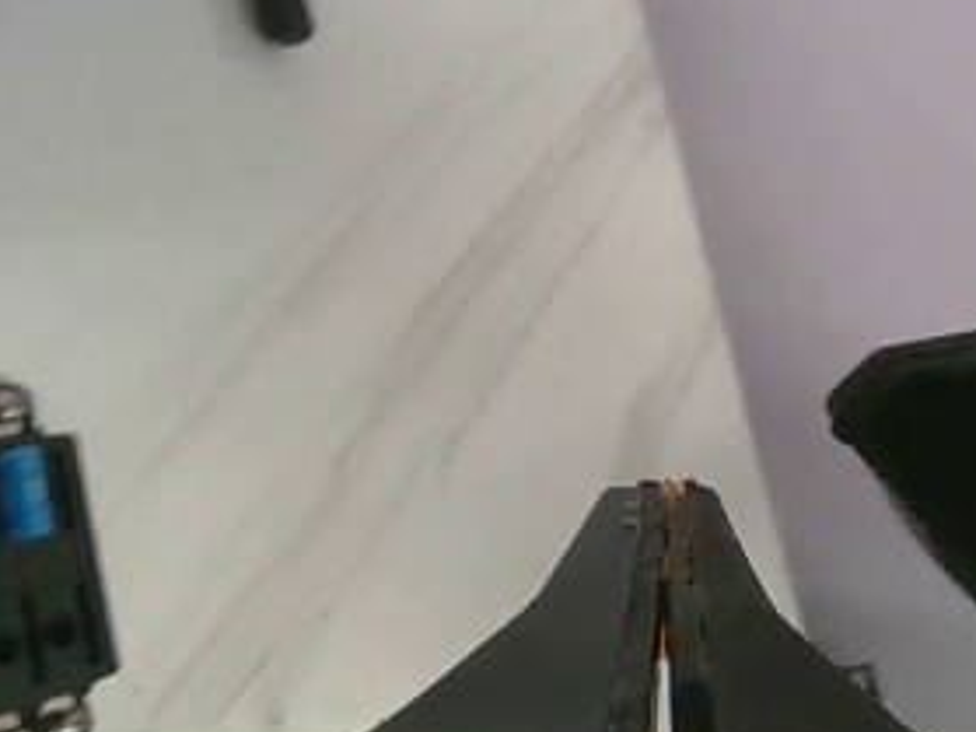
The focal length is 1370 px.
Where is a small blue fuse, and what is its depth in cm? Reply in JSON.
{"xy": [22, 474], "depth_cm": 28.8}
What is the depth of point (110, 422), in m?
0.350
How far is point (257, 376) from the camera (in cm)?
40.4
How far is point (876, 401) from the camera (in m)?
0.200
